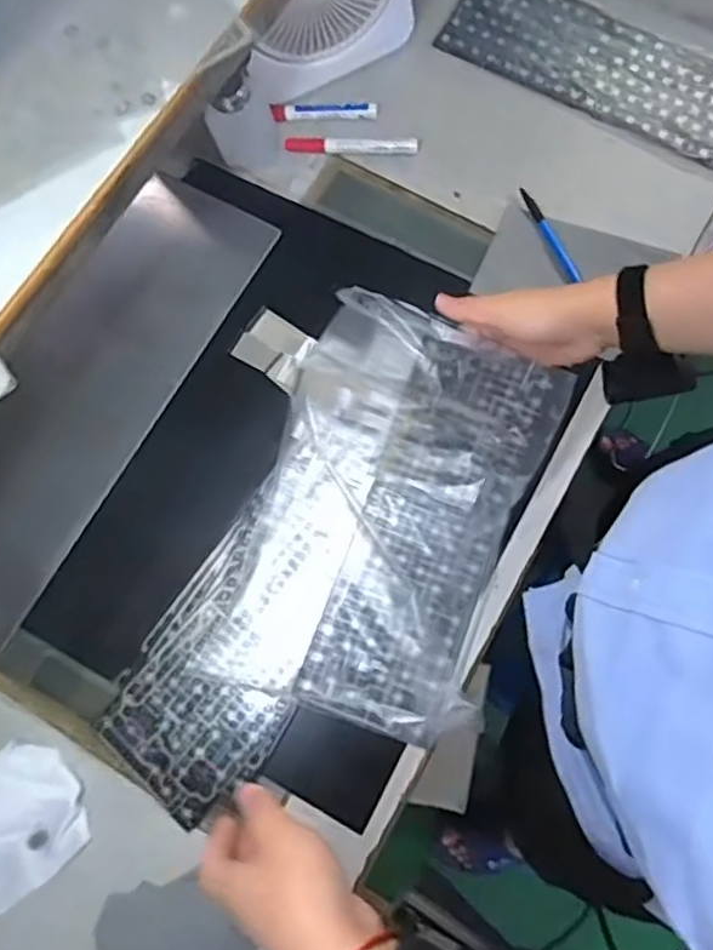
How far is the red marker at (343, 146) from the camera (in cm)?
76.1
